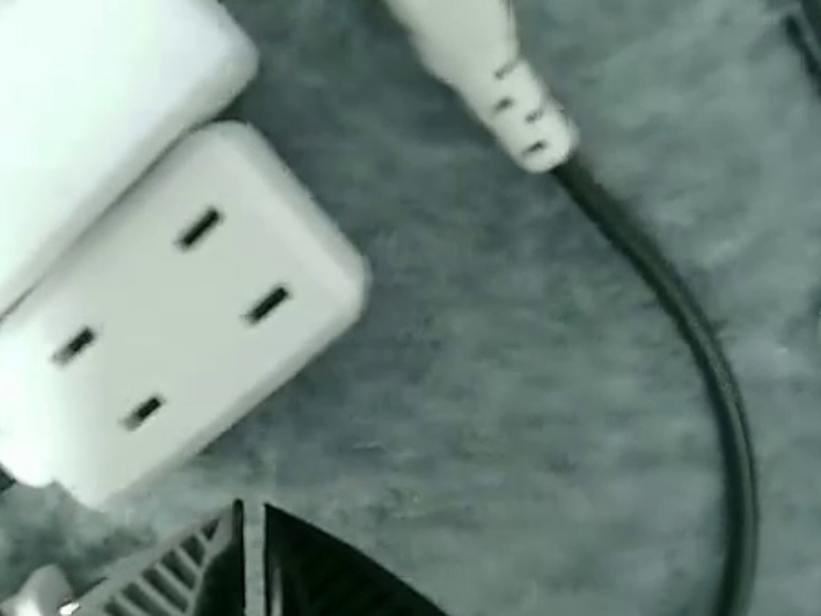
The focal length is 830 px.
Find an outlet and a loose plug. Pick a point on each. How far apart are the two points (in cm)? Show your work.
Outlet: pixel (181, 313), depth ≈ 9.5 cm
Loose plug: pixel (472, 46), depth ≈ 9.2 cm
Gap across the image ≈ 4.4 cm
Depth gap = 9.5 - 9.2 = 0.3 cm
Straight-line distance = √(gap across the image² + depth gap²) = √(4.4² + 0.3²) = 4.4 cm
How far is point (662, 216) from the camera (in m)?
0.100
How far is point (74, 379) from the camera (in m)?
0.099
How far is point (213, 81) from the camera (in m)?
0.085
